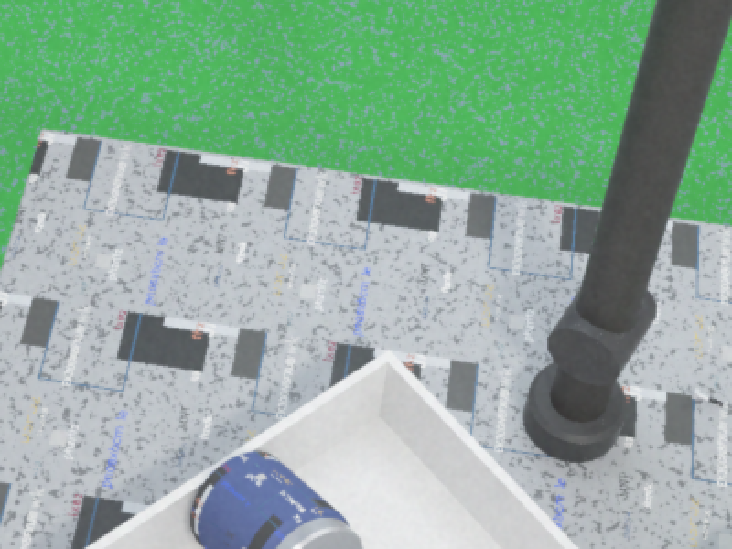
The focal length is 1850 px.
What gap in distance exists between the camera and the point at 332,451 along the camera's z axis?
1.302 metres

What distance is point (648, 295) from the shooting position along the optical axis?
1.227m

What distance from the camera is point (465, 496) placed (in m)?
1.274

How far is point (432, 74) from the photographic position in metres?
2.662

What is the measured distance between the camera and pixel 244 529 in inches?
45.39

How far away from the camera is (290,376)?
1.338 m

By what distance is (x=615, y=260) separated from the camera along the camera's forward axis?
1144 millimetres

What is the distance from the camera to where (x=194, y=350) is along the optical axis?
1344 millimetres
